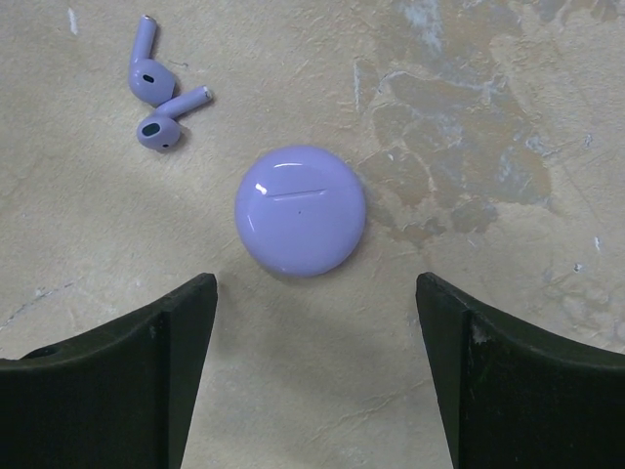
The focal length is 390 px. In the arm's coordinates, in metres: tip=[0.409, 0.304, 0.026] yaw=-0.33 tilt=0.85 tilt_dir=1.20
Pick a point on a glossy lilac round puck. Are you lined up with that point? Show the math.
Glossy lilac round puck: at (300, 209)
Spot straight below the gripper: (315, 280)
Gap right in the picture ≈ -0.006 m
Gap up in the picture ≈ 0.027 m
Picture right, in the arm's axes = (cos(yaw), sin(yaw)) = (cos(-0.33), sin(-0.33)) = (0.946, -0.324)
Picture up, in the arm's axes = (-sin(yaw), cos(yaw)) = (0.324, 0.946)
Move = gap right * picture right + gap up * picture up = -0.006 * (0.946, -0.324) + 0.027 * (0.324, 0.946) = (0.003, 0.027) m
New position = tip + move = (0.409, 0.304) + (0.003, 0.027) = (0.412, 0.331) m
Distance to move = sqrt(0.003^2 + 0.027^2) = 0.027 m
Lined up (within 0.02 m)? 0.027 >= 0.02, so no
